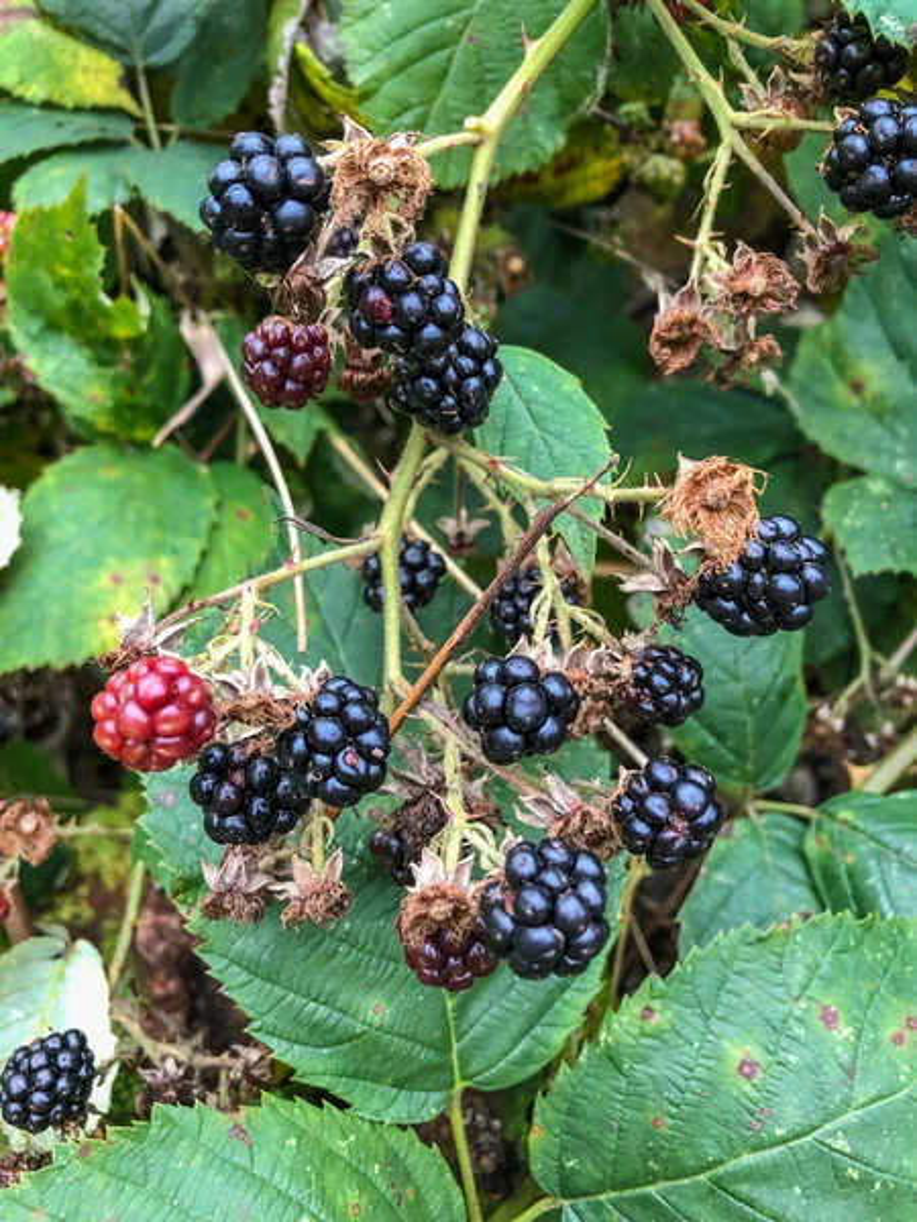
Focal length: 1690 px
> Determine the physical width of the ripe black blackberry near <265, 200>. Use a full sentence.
Side to side, the width of the ripe black blackberry near <265, 200> is about 20 mm.
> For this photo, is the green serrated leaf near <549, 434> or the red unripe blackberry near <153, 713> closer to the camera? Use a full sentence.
Checking the green serrated leaf near <549, 434> against the red unripe blackberry near <153, 713>, the one with less depth is the red unripe blackberry.
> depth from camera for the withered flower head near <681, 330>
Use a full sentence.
Looking through the camera, the withered flower head near <681, 330> is about 283 mm away.
